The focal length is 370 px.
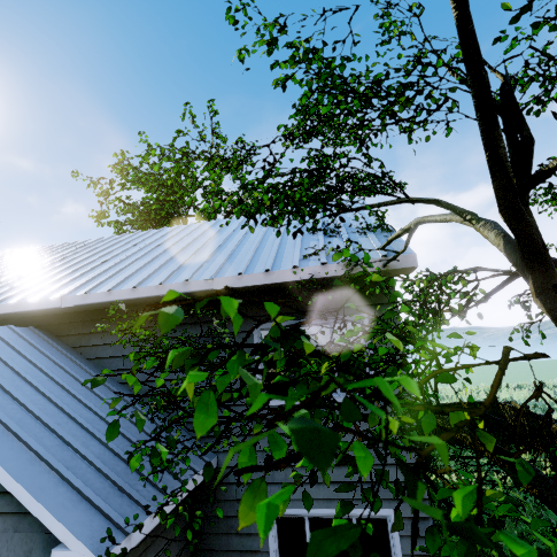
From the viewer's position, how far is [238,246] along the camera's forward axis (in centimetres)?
828

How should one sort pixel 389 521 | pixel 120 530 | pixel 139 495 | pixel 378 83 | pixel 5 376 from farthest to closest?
pixel 389 521, pixel 5 376, pixel 139 495, pixel 120 530, pixel 378 83

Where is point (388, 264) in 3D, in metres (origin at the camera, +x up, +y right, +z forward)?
(0.22, 1.70, 5.88)

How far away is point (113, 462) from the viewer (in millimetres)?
4483

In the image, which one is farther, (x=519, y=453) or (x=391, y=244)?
(x=391, y=244)

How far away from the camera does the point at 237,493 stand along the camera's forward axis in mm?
6157

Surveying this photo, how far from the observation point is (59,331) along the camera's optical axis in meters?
7.19

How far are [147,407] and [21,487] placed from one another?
10.5ft

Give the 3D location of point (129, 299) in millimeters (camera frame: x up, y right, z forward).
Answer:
(-366, -2698, 6435)

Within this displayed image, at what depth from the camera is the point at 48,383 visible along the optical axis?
17.5 ft

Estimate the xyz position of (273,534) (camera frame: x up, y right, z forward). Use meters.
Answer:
(-4.12, -0.10, 5.97)

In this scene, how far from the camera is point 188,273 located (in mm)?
6575

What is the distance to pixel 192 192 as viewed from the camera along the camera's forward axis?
765 inches

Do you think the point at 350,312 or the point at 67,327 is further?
the point at 67,327

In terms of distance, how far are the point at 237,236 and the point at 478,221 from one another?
21.0 feet

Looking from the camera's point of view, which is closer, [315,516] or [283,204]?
[283,204]

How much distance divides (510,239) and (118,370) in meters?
6.53

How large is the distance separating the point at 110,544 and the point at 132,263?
601cm

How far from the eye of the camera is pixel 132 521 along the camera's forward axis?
12.3 feet

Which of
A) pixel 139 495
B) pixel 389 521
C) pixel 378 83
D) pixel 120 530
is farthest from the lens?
pixel 389 521

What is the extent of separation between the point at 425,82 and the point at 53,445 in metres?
5.40

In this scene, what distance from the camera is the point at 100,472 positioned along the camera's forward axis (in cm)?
416

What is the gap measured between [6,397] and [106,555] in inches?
99.5
